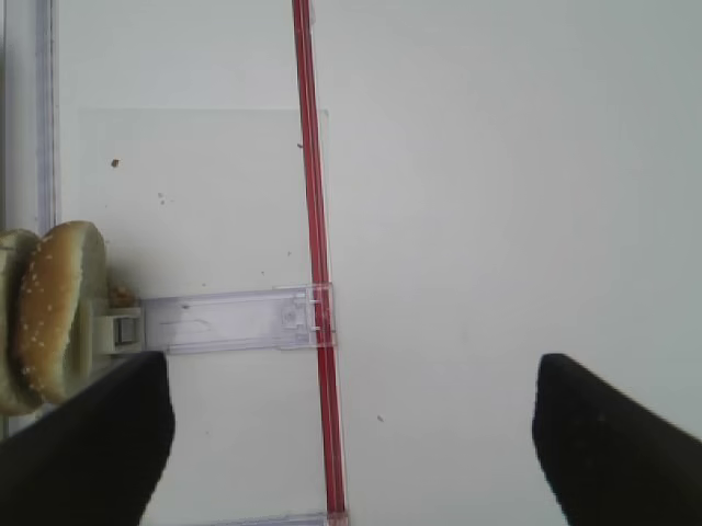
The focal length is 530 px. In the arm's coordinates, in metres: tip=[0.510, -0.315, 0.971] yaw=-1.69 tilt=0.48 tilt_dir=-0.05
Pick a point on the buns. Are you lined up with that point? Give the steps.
Buns: at (55, 308)
Where the gripper would land: (361, 333)
Gap right in the picture: about -0.136 m
Gap up in the picture: about 0.017 m
Picture right, in the arm's axes = (cos(yaw), sin(yaw)) = (cos(-1.69), sin(-1.69)) = (-0.119, -0.993)
Picture up, in the arm's axes = (-sin(yaw), cos(yaw)) = (0.993, -0.119)
Move = gap right * picture right + gap up * picture up = -0.136 * (-0.119, -0.993) + 0.017 * (0.993, -0.119) = (0.033, 0.133) m
Target = tip + move = (0.510, -0.315) + (0.033, 0.133) = (0.543, -0.182) m
Distance to move = sqrt(0.033^2 + 0.133^2) = 0.137 m
Lined up (within 0.02 m)? 0.137 >= 0.02, so no
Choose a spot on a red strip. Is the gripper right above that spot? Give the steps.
Red strip: at (319, 330)
Where the gripper would land: (361, 333)
Gap right in the picture: about -0.025 m
Gap up in the picture: about 0.002 m
Picture right, in the arm's axes = (cos(yaw), sin(yaw)) = (cos(-1.69), sin(-1.69)) = (-0.119, -0.993)
Picture up, in the arm's axes = (-sin(yaw), cos(yaw)) = (0.993, -0.119)
Move = gap right * picture right + gap up * picture up = -0.025 * (-0.119, -0.993) + 0.002 * (0.993, -0.119) = (0.005, 0.025) m
Target = tip + move = (0.510, -0.315) + (0.005, 0.025) = (0.515, -0.290) m
Distance to move = sqrt(0.005^2 + 0.025^2) = 0.025 m
Lined up (within 0.02 m)? 0.025 >= 0.02, so no
